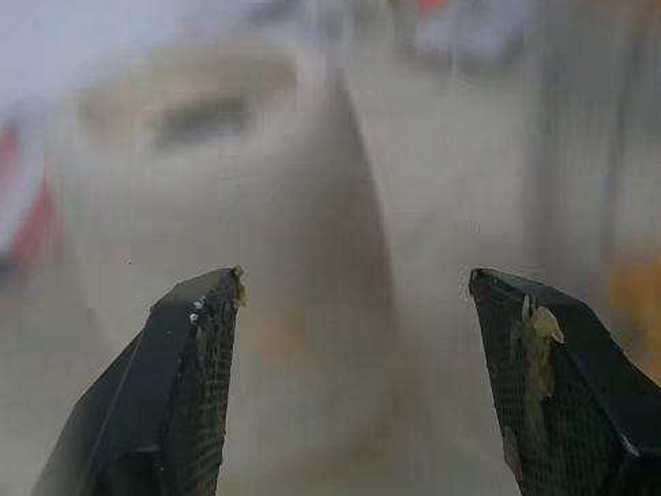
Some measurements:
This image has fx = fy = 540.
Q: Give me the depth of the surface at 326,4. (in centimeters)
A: 52.2 cm
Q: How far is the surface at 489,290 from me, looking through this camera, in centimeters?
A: 9.6 cm
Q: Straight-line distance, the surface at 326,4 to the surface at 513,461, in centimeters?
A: 51.5 cm
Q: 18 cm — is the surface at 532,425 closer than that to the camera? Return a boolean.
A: true
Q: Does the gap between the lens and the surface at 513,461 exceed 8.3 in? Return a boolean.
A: false
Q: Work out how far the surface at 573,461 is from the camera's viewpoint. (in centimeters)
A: 6.8 cm
